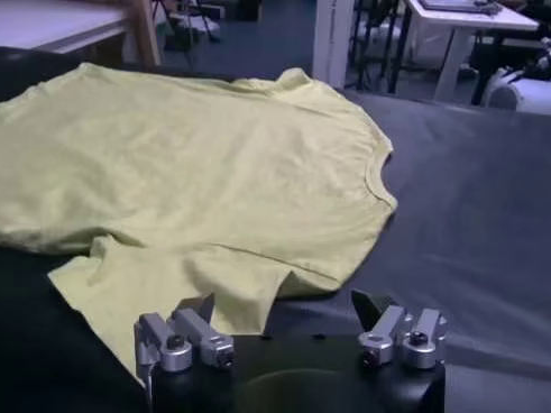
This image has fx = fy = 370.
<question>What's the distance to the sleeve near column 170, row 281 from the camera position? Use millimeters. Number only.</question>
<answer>286</answer>
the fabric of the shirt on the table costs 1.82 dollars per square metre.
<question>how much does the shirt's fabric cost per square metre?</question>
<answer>it costs 1.82 dollars per square metre.</answer>
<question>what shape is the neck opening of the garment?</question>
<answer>rounded, like a curve</answer>
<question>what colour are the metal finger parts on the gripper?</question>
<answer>they're silver with some black.</answer>
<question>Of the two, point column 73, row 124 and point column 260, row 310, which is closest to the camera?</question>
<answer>point column 260, row 310</answer>
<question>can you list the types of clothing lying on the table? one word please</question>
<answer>shirt</answer>
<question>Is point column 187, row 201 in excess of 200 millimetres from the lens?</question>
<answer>Yes</answer>
